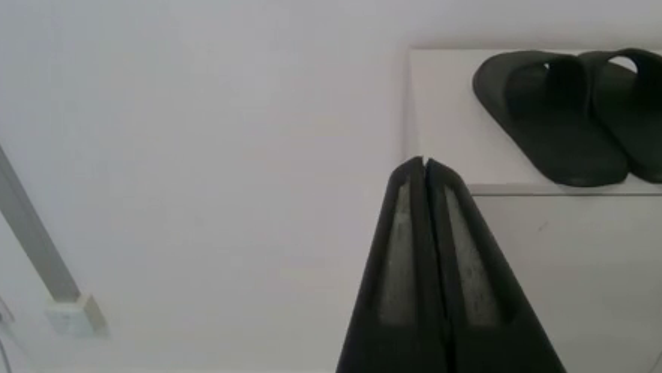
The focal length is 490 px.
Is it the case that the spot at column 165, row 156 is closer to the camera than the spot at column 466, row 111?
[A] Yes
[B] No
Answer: B
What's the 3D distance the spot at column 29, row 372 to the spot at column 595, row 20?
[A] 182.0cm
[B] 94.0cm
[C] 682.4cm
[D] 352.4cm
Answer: B
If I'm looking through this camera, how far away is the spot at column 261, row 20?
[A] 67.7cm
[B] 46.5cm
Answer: B
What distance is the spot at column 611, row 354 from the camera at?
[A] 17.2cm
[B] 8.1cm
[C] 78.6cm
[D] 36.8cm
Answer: D
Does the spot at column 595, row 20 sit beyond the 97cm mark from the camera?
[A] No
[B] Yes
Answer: A
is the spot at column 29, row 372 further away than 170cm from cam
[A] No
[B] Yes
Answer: A
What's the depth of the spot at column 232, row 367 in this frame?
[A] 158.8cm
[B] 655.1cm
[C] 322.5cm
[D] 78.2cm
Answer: D
